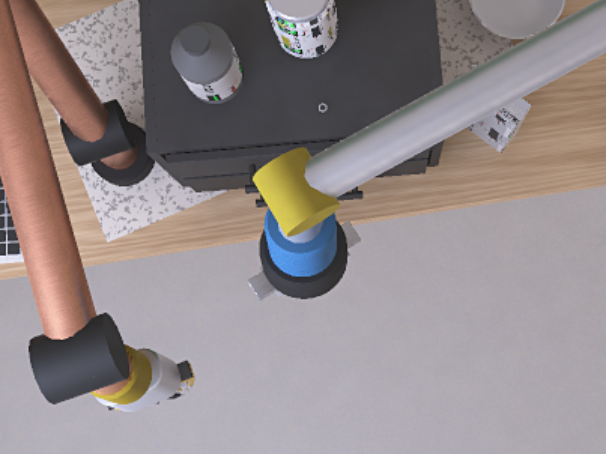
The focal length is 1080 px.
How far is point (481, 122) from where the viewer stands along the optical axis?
4.613ft

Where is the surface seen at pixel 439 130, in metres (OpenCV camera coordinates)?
(0.110, -0.078, 0.861)

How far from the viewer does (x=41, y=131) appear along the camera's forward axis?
1022 millimetres

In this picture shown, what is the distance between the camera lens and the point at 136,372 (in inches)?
42.51

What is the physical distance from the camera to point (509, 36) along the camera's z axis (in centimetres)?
146.5

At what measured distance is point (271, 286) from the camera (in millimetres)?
1056

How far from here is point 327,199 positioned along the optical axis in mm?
884

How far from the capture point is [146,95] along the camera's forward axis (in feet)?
4.220

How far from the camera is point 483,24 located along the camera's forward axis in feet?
4.823

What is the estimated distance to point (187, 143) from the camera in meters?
1.275
